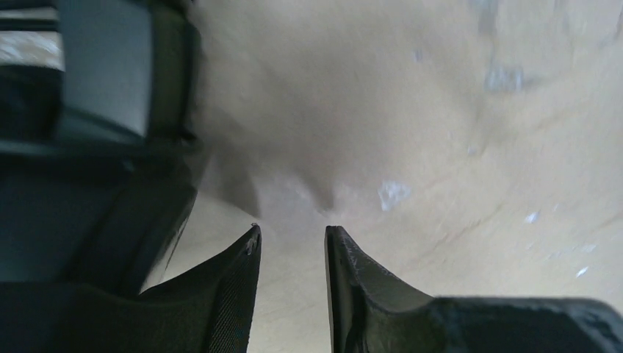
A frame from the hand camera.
how far away is point (34, 95) from the camera in this shot
I need it in cm. Roughly is fine. Tell me briefly. Maybe 9 centimeters.
How far from the camera would you say point (77, 252) is? I need it in cm. Roughly is fine. Tell me briefly. About 8 centimeters.
Distance of point (290, 112) from the lens? I need it in cm. Roughly is fine. Tell me briefly. Depth: 13 centimeters.
how much farther is point (492, 168) compared to point (67, 38)
I need it in cm. Roughly is fine. Tell me briefly. That's about 7 centimeters.
How far off is point (210, 164) from whoever took this picture? I need it in cm. Roughly is fine. Tell me briefly. Depth: 14 centimeters.
Say the depth of point (267, 235). I need it in cm. Roughly is fine. Tell me briefly. That's 17 centimeters.
